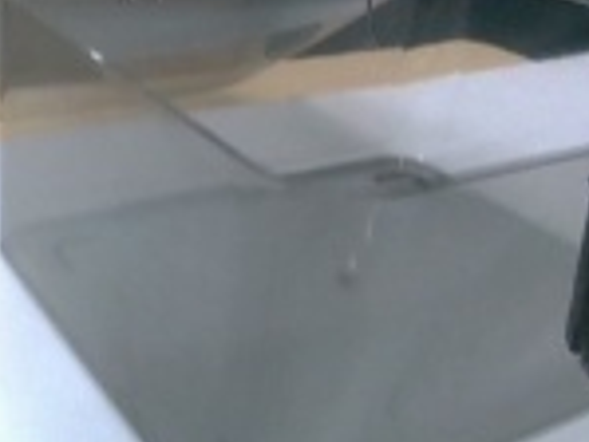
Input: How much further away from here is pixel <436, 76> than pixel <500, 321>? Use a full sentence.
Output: Along the optical axis, pixel <436, 76> is offset behind pixel <500, 321> by 17.8 cm.
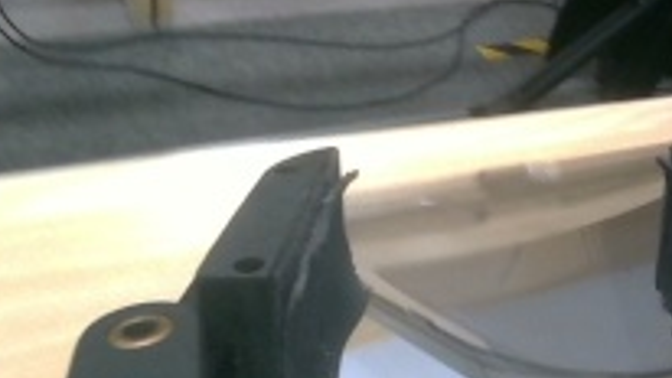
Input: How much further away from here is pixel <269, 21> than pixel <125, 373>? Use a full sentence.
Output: Along the optical axis, pixel <269, 21> is offset behind pixel <125, 373> by 144.2 cm.
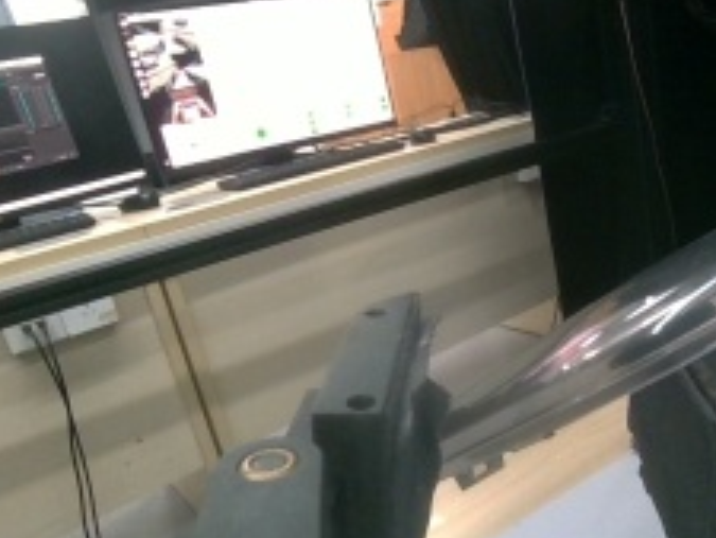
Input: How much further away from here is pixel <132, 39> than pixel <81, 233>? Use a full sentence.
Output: Along the optical axis, pixel <132, 39> is offset behind pixel <81, 233> by 20.6 cm.
